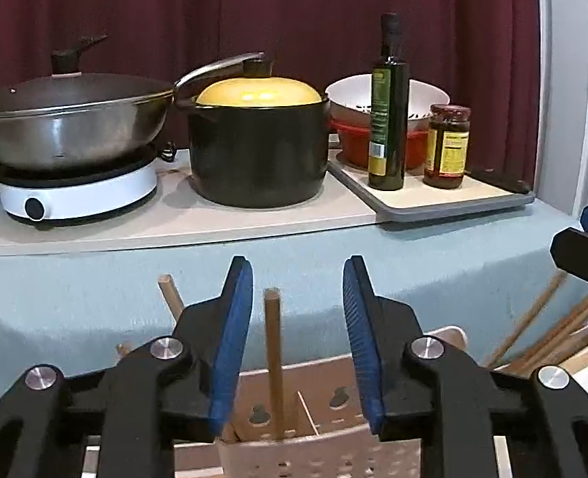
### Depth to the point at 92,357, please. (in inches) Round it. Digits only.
17

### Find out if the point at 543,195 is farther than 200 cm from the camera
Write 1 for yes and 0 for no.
0

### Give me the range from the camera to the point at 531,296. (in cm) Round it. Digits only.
57

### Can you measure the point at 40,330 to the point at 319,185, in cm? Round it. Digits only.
45

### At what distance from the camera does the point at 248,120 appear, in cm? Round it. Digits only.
54

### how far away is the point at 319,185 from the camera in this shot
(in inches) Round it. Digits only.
25

